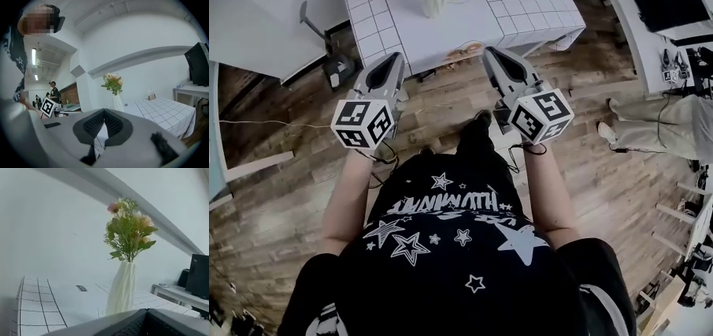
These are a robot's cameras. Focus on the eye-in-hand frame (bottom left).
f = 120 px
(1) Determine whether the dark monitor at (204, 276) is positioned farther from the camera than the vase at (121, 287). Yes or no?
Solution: yes
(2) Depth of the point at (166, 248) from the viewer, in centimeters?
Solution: 132.4 cm
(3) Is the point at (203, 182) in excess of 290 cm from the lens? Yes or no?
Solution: no
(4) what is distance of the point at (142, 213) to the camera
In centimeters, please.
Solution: 105.5 cm
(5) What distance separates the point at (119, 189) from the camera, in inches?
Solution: 33.7 in
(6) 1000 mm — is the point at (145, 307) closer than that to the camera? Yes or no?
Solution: yes
